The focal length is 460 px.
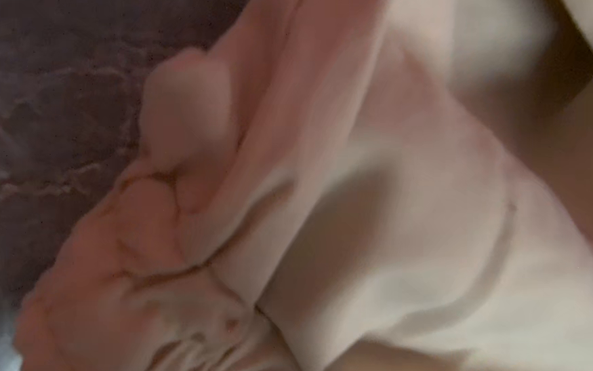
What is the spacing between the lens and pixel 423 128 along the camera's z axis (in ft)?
0.27

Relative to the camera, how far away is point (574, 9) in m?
0.11

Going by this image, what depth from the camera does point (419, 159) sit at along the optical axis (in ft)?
0.27

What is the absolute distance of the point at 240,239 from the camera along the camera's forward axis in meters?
0.07

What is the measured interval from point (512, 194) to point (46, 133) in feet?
0.28

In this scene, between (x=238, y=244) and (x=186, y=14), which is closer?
(x=238, y=244)

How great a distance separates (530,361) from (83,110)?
10.3 cm

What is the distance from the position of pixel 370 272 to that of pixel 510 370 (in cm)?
4.2

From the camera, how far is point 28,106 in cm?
8.1

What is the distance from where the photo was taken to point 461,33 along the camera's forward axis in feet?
0.38

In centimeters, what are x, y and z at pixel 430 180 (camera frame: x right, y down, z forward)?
(2.1, 0.0, 8.4)

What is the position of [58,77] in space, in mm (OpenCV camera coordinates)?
(-47, -20, 84)

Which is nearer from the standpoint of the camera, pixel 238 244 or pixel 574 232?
pixel 238 244

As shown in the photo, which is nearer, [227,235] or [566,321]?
[227,235]

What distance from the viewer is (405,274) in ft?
0.28

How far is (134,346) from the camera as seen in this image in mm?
71

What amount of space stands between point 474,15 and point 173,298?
8.9cm

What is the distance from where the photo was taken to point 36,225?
3.37 inches

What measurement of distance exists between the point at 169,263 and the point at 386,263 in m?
0.04

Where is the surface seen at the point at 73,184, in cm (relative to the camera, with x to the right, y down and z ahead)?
(-4.7, -0.1, 8.9)
